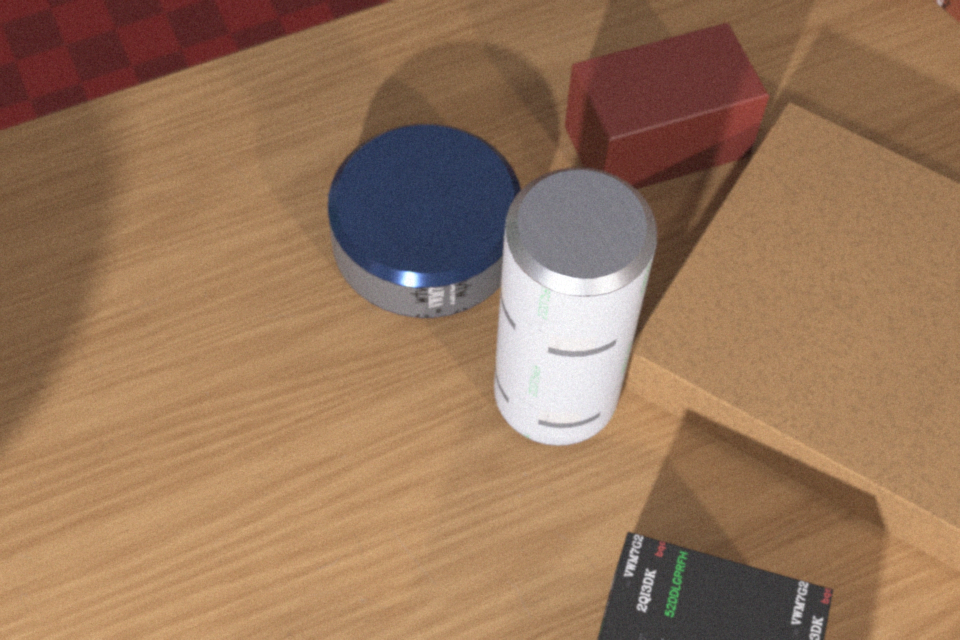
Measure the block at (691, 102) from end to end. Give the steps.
True span ≈ 9.2 cm
Edges: (569, 136), (762, 84)
Span in pixels = √((762 − 569)² + (136 − 84)²) = 200 px
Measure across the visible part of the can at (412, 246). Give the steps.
True span ≈ 8.7 cm
Edges: (398, 314), (438, 124)
Span in pixels = √((438 − 398)² + (314 − 124)²) = 194 px
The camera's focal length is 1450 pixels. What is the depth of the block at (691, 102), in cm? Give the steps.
Distance from the camera = focal length × true span / span in pixels = 1450 × 9.2 / 200 = 66.7 cm
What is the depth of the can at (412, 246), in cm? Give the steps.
Distance from the camera = focal length × true span / span in pixels = 1450 × 8.7 / 194 = 65.0 cm
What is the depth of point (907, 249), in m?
0.621
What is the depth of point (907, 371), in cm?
59.2
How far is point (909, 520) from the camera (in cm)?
57.5
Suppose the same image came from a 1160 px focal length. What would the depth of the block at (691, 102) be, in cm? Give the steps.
Distance from the camera = focal length × true span / span in pixels = 1160 × 9.2 / 200 = 53.4 cm
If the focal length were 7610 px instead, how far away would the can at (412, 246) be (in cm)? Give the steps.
Distance from the camera = focal length × true span / span in pixels = 7610 × 8.7 / 194 = 341.3 cm
